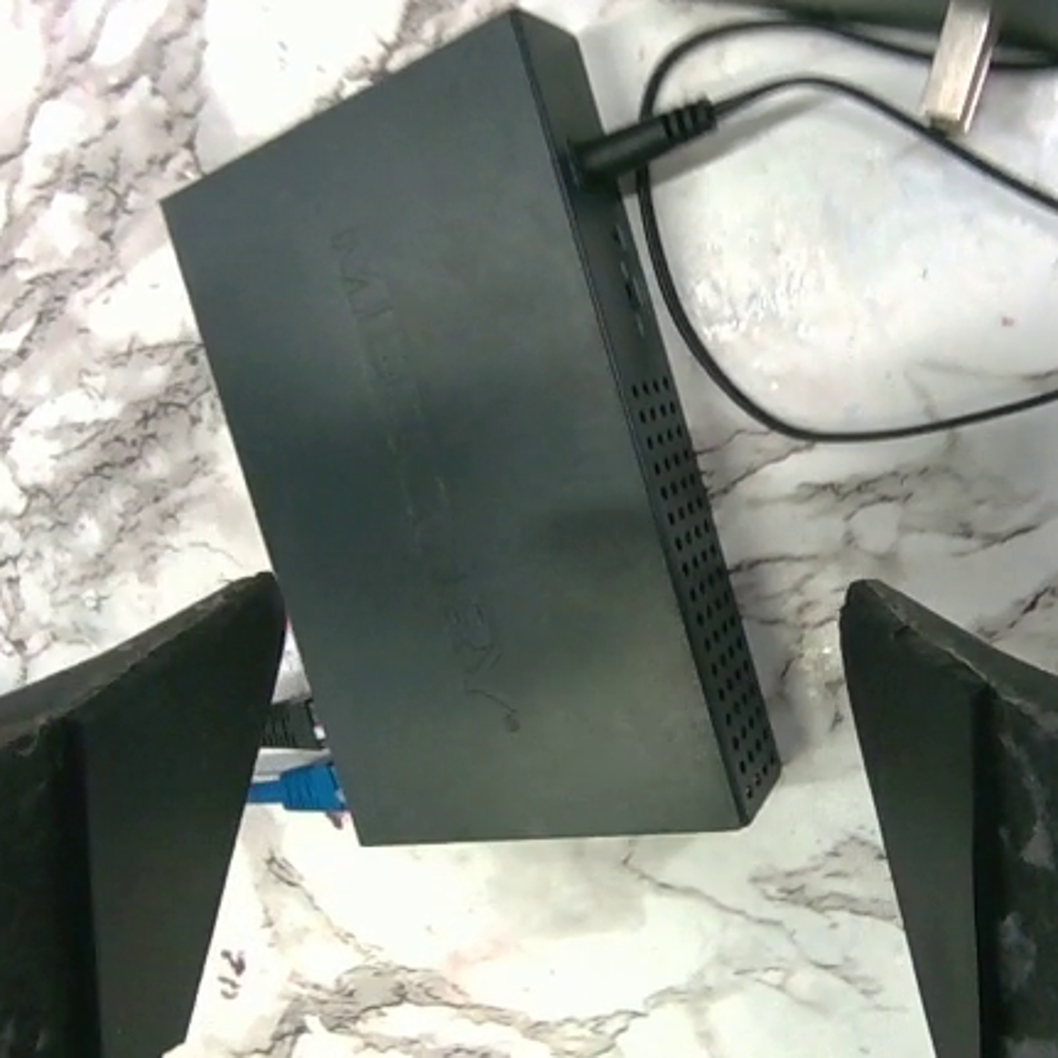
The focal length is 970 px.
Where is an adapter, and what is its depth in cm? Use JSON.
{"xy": [428, 325], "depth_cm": 19.2}
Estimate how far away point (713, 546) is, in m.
0.196
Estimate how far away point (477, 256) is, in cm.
18.4
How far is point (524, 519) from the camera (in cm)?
19.0
